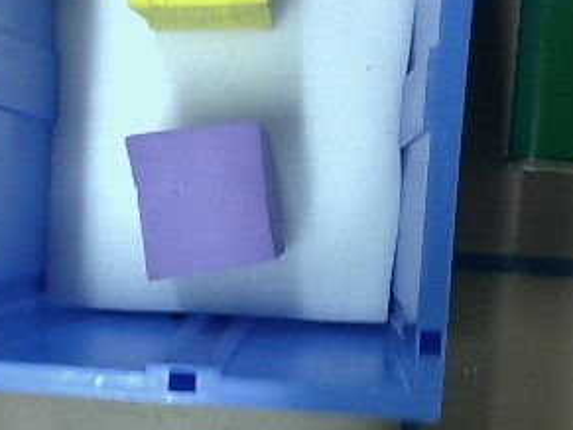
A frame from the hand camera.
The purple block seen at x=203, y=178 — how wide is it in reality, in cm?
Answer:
5.1 cm.
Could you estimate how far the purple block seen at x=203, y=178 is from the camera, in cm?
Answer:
35.3 cm.
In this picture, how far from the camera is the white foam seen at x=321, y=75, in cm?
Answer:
40.2 cm.
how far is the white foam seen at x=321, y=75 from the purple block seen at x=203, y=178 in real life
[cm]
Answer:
8.5 cm.
